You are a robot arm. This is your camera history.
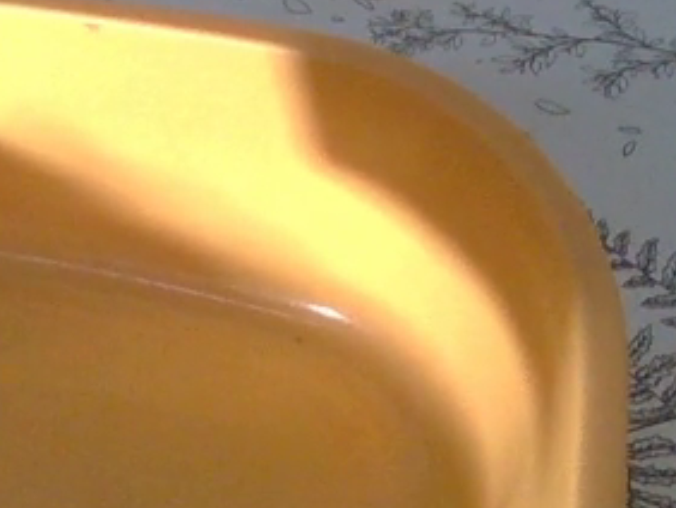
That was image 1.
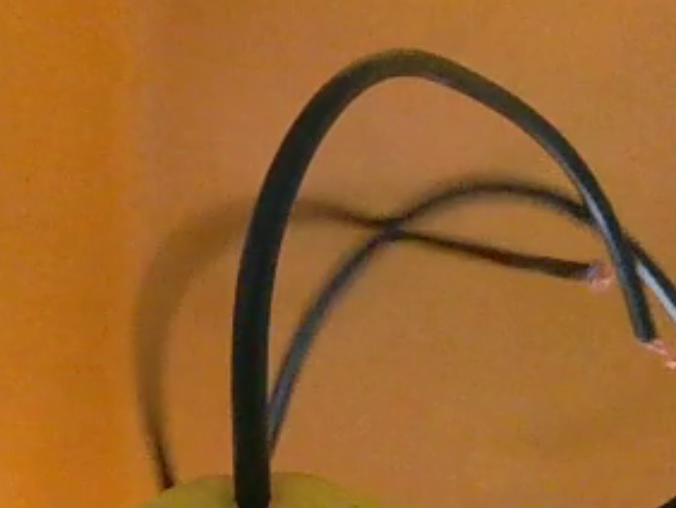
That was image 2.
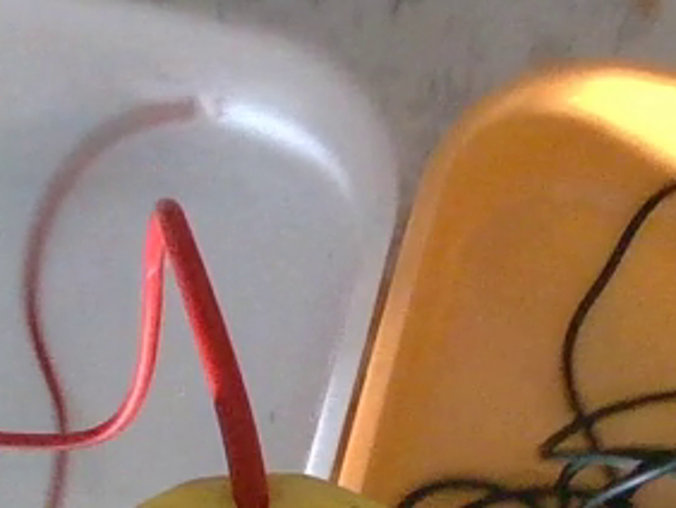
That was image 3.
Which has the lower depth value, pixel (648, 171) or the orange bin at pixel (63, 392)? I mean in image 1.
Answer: The orange bin at pixel (63, 392).
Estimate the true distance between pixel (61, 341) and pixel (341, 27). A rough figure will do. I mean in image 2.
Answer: 10cm.
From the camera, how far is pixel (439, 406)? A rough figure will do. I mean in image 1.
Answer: 17cm.
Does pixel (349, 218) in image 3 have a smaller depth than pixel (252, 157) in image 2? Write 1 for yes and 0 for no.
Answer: 0
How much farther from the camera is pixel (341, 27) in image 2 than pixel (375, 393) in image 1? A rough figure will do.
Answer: 4cm.
